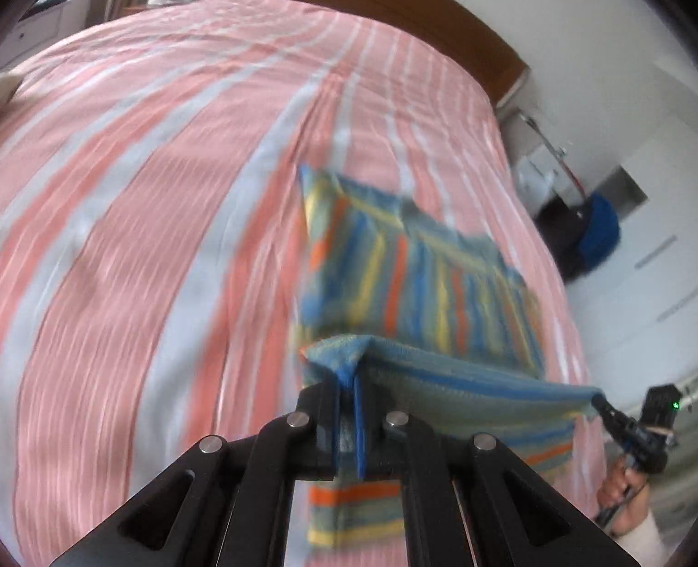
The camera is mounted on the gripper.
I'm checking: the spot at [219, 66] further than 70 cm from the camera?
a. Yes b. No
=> b
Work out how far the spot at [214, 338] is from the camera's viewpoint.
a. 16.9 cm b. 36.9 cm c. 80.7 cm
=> a
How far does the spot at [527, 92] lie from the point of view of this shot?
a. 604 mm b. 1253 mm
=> b
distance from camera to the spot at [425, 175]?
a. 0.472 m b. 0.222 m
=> a
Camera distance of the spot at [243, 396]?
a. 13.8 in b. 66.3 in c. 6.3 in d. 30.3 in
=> c
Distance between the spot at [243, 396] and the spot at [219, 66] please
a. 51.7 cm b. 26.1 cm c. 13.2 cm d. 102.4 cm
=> a
